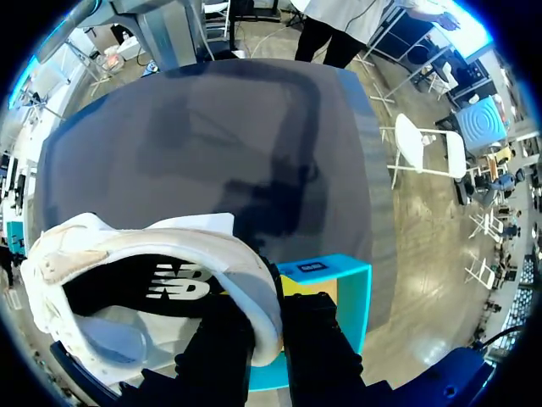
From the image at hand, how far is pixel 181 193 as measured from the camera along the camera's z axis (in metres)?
0.399

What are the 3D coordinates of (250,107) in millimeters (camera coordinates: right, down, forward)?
(-53, -276, 437)

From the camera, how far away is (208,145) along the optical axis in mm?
415

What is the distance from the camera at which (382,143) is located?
1.621ft

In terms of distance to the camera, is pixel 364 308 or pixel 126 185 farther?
pixel 126 185

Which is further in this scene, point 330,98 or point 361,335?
point 330,98

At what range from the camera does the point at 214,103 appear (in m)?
0.424

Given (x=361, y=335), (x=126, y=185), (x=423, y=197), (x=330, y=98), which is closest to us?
(x=361, y=335)

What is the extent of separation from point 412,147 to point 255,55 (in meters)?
1.605

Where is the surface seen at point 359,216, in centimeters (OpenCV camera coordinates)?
(25.3, 2.5, 45.9)

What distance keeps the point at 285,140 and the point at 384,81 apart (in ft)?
7.488

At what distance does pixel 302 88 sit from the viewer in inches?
18.29

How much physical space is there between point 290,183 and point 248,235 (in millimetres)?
160

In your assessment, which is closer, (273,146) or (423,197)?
(273,146)

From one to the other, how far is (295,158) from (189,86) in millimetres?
395

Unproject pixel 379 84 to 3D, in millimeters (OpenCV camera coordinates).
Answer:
(1346, -1502, 1481)

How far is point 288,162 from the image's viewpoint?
44.0cm

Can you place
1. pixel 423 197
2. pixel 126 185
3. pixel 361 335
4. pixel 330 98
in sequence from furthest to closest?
pixel 423 197
pixel 330 98
pixel 126 185
pixel 361 335

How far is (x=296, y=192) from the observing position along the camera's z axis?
0.438 metres

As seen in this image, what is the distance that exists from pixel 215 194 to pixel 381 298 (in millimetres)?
610

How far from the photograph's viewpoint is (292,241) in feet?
1.405

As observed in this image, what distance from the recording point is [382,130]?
50.42 inches

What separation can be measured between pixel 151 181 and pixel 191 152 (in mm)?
134
